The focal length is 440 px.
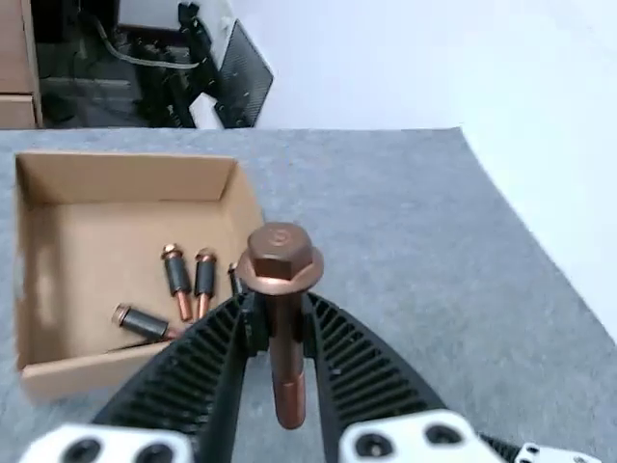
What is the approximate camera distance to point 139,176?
1.436 feet

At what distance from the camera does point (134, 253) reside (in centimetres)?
44.2

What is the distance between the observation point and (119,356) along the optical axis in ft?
1.064

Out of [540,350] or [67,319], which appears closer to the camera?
[67,319]

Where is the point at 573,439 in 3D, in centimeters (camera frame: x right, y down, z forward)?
(28.4, 22.0, 45.1)

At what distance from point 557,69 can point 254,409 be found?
0.611 m

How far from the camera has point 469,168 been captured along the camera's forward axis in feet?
2.397

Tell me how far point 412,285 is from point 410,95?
49.0 cm

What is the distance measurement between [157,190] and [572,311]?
538 mm

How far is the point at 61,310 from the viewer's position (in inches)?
15.32

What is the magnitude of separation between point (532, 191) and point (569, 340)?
23.6cm

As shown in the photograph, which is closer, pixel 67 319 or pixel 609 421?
pixel 67 319

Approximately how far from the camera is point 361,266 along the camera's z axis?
524 mm

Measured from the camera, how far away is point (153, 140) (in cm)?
56.1

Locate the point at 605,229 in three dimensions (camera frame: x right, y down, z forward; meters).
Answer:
(0.413, 0.003, 0.589)

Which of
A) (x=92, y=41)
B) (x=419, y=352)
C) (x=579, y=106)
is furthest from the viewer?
(x=92, y=41)

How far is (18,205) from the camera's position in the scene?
37.8cm

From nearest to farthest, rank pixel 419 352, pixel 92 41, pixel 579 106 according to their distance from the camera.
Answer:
1. pixel 419 352
2. pixel 579 106
3. pixel 92 41

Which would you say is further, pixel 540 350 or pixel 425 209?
pixel 425 209

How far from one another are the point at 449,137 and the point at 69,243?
2.061ft

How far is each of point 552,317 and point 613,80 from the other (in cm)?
31.7

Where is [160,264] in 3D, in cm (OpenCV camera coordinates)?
(-13.9, 3.8, 44.4)

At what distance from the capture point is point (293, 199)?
22.36 inches
